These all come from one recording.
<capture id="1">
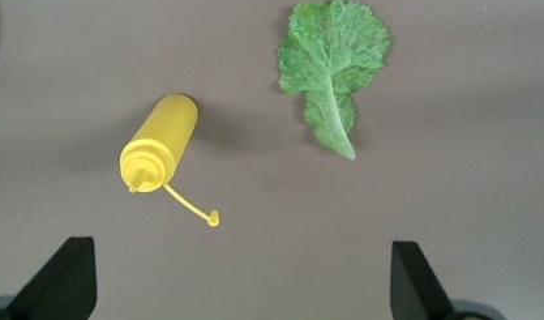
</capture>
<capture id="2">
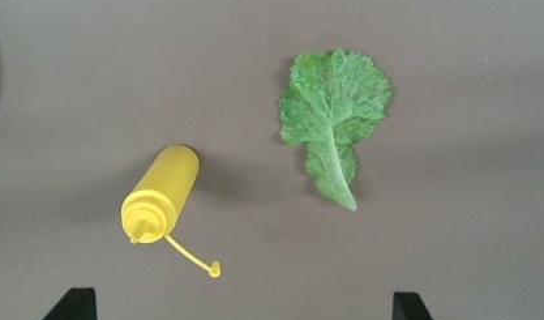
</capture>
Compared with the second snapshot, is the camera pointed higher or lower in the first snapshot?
lower
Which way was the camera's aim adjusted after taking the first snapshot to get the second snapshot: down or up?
up
